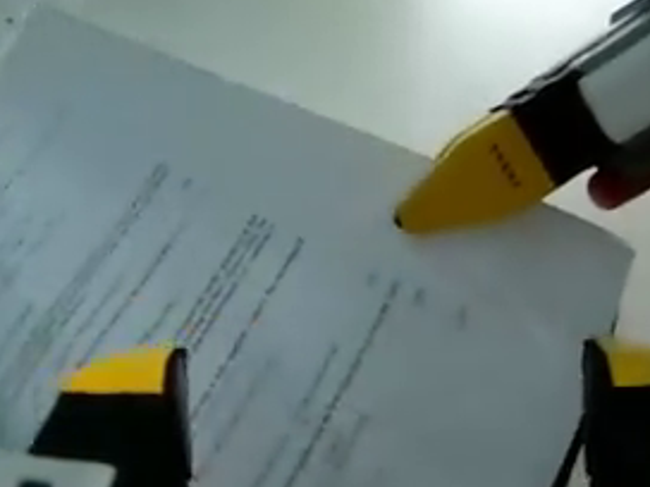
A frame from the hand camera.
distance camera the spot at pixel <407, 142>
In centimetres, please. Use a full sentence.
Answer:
The estimated depth of the spot at pixel <407, 142> from the camera is 24.9 centimetres.
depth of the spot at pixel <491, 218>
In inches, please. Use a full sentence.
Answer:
Along the camera's viewing axis, the spot at pixel <491, 218> is 5.5 inches out.
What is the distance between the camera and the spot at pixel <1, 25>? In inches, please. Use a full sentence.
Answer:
The range from the camera to the spot at pixel <1, 25> is 13.7 inches.
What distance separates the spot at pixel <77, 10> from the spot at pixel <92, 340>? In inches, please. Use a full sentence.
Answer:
The spot at pixel <92, 340> lies at a distance from the spot at pixel <77, 10> of about 12.1 inches.
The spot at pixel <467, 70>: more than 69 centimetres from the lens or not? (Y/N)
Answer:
N
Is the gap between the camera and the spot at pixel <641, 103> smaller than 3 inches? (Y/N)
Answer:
N
